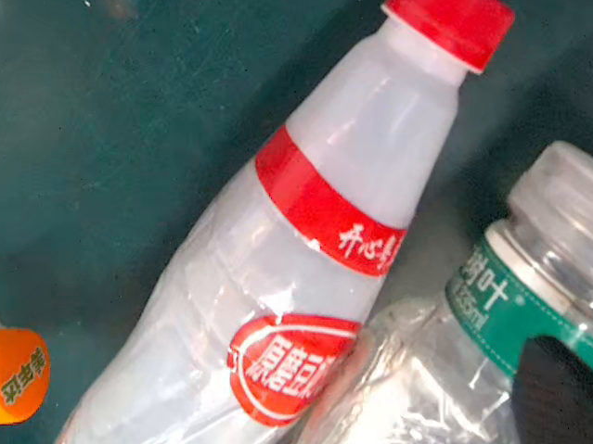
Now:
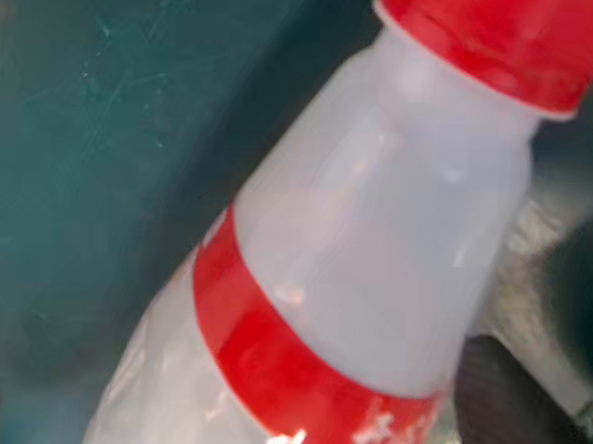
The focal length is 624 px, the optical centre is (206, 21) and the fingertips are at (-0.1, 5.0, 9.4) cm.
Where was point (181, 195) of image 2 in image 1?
[232, 142]
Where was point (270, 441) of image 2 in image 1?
[307, 243]
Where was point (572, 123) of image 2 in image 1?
[481, 76]
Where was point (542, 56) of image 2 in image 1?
[467, 34]
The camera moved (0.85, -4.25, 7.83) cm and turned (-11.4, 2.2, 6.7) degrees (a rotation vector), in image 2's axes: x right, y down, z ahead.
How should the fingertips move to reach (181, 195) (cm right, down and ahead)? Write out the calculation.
Match in image 1: (232, 142)
Lens distortion: small
Corrected for the turn = (232, 142) rotated by (11.4, -2.2, -6.7) degrees = (214, 14)
Parallax in y = 14 - 195 = -181 px
Pixels from centre = 14 - 21 = -7 px
Depth = (focal length × move down - pixels from centre × move ahead) / parallax = (624 × (-4.25) - (-7) × 7.83) / (-181) = (-2652 - (-54.81)) / (-181) = -2597.19 / (-181) = 14.3 cm
Right of the camera ≈ -0.6 cm
Down from the camera ≈ 3.8 cm
Offset = (right, down, depth) - fingertips = (-0.6, 3.8, 14.3) - (-0.1, 5.0, 9.4) = (-0.5, -1.2, 4.9) cm
Is that point where the fingertips would close? no
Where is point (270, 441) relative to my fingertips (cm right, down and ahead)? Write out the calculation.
Match in image 1: (307, 243)
Lens distortion: small
Corrected for the turn = (307, 243) rotated by (11.4, -2.2, -6.7) degrees = (295, 99)
Parallax in y = 99 - 441 = -342 px
Pixels from centre = 99 - 21 = 78 px
Depth = (focal length × move down - pixels from centre × move ahead) / parallax = (624 × (-4.25) - 78 × 7.83) / (-342) = (-2652 - 610.74) / (-342) = -3262.74 / (-342) = 9.5 cm
Right of the camera ≈ 1.0 cm
Down from the camera ≈ 6.0 cm
Offset = (right, down, depth) - fingertips = (1.0, 6.0, 9.5) - (-0.1, 5.0, 9.4) = (1.1, 1.0, 0.1) cm
Is that point where the fingertips would close? yes
